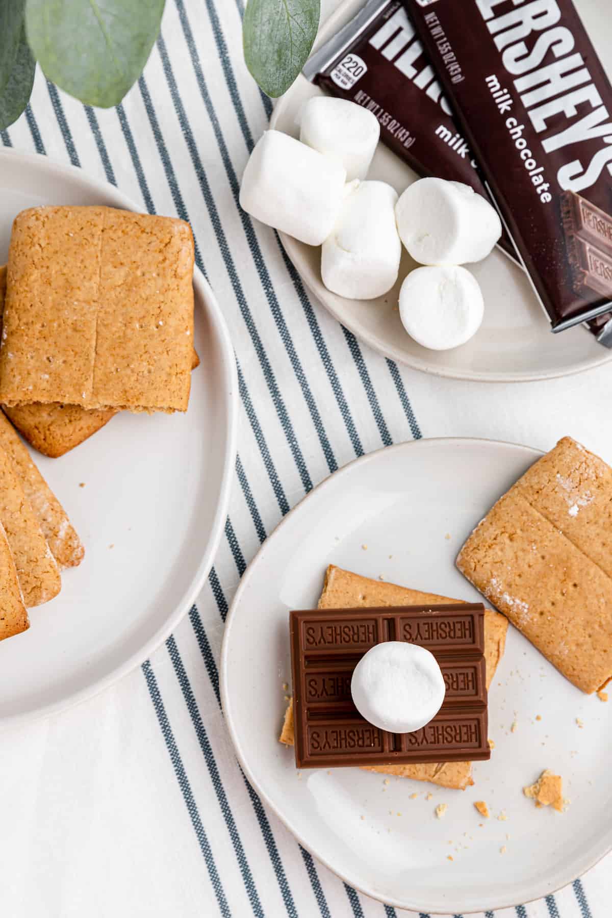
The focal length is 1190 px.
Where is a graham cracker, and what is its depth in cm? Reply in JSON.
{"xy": [403, 596], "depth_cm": 41.1}
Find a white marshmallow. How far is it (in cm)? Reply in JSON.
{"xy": [363, 243], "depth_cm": 39.3}
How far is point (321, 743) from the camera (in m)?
0.393
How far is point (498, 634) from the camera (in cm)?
41.0
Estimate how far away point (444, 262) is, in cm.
39.9
